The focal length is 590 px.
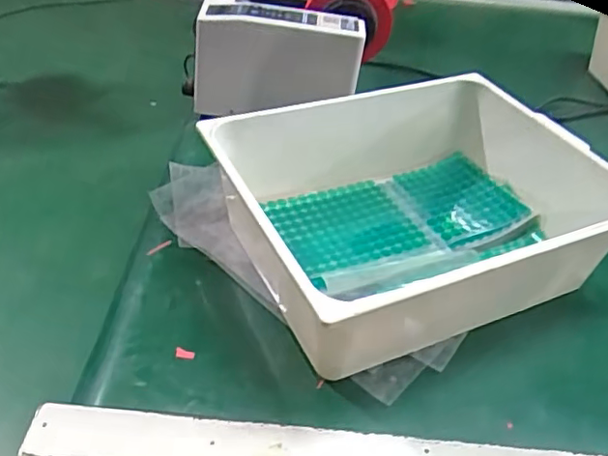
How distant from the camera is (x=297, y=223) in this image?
631mm

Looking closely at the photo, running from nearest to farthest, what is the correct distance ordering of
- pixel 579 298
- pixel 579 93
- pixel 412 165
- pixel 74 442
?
pixel 74 442, pixel 579 298, pixel 412 165, pixel 579 93

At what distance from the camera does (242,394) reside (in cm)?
49.5

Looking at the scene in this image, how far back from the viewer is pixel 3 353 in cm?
153.5

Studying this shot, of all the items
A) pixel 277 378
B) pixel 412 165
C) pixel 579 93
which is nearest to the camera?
pixel 277 378

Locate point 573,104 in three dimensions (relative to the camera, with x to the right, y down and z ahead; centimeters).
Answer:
(43.3, -19.8, 95.1)

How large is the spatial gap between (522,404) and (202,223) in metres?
0.361

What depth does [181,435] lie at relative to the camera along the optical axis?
17.87 inches

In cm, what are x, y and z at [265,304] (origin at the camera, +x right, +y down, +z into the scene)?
(-3.8, 7.5, 57.3)

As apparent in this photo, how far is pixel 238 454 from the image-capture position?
0.444 meters

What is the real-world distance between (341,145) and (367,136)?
0.114ft

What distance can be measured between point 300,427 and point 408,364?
120 mm

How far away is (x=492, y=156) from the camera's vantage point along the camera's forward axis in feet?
2.300

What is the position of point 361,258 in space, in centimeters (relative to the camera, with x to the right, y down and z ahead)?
(5.8, 3.1, 59.3)

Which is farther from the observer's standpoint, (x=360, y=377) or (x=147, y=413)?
(x=360, y=377)

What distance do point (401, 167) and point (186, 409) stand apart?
410mm

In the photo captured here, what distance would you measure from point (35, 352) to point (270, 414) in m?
1.261

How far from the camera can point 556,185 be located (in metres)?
0.658

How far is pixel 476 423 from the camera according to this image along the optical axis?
491 mm

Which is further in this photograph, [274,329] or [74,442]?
[274,329]

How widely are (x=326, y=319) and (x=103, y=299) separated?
1.304 metres

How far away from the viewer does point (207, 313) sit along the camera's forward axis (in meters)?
0.567
